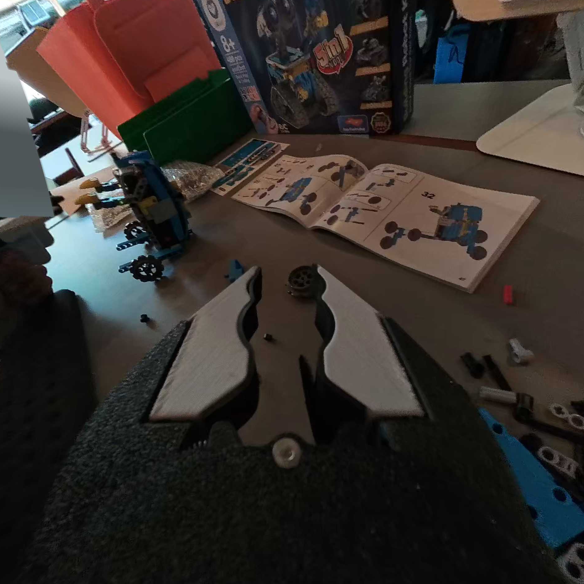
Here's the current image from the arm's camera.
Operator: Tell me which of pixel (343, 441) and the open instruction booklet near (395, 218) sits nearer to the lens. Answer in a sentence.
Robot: Pixel (343, 441) is nearer the lens.
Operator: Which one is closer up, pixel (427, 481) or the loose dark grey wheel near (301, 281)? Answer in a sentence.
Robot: Pretty sure it's pixel (427, 481).
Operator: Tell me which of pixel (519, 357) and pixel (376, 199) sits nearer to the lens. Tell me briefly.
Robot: Pixel (519, 357), I think.
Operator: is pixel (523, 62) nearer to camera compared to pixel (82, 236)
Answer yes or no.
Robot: No.
